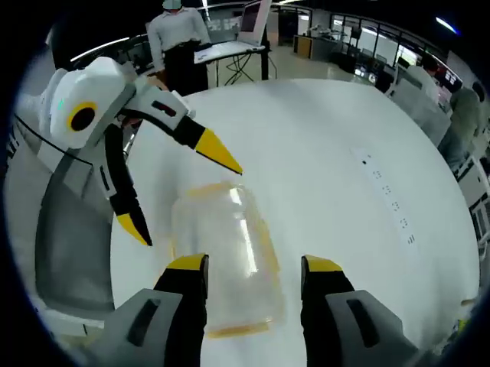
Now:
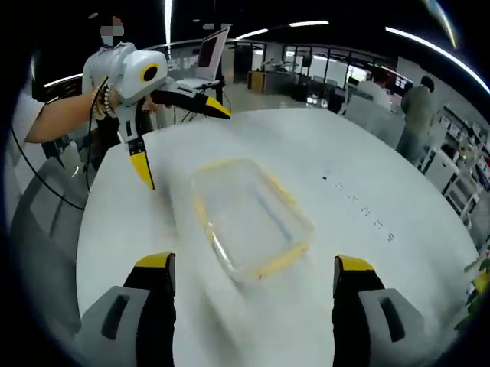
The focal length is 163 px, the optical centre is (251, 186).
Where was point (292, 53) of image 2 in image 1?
[339, 22]
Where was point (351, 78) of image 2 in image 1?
[400, 58]
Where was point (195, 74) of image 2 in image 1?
[238, 37]
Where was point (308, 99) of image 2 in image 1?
[356, 71]
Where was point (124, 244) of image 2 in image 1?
[161, 205]
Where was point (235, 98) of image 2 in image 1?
[281, 62]
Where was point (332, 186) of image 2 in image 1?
[369, 172]
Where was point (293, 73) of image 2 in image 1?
[341, 42]
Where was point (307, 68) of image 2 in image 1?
[356, 39]
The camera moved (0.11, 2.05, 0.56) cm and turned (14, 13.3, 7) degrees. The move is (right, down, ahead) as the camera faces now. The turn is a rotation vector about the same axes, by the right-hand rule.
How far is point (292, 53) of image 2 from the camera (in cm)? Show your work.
Match in image 1: (339, 22)
Lens distortion: too large to triangulate
Estimated depth ≈ 405.6 cm
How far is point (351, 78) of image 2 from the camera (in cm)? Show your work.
Match in image 1: (400, 58)
Lens distortion: too large to triangulate
Estimated depth ≈ 343.4 cm
